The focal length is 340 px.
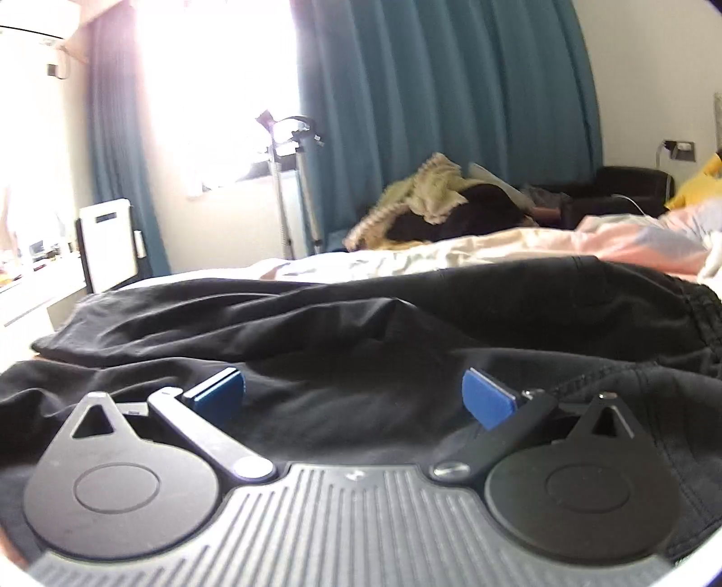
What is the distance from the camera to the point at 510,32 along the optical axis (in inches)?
49.04

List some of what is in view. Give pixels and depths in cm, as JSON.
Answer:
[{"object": "trousers", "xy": [361, 325], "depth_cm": 30.5}, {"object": "garment steamer stand", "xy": [306, 187], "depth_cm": 132.6}]

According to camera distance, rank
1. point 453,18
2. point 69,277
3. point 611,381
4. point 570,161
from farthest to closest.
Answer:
point 570,161
point 453,18
point 69,277
point 611,381

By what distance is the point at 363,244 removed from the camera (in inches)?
53.48

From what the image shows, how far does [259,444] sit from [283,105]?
5.972ft

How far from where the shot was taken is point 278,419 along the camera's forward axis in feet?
0.79

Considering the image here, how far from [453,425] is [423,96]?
1.62 metres

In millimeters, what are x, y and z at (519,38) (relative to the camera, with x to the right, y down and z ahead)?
(880, -1350, 1254)

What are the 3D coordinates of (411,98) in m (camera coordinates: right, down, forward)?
(0.282, -0.945, 1.437)

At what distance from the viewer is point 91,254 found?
0.99m

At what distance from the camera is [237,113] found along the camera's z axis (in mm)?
1652

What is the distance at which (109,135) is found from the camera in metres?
1.49

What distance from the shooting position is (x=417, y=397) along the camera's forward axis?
24.9 cm

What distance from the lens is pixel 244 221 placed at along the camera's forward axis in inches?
69.14

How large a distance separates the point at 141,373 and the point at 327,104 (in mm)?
1526

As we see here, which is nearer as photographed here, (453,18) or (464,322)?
(464,322)

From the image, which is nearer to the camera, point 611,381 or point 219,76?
point 611,381

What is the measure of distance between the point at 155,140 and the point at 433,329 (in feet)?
6.74
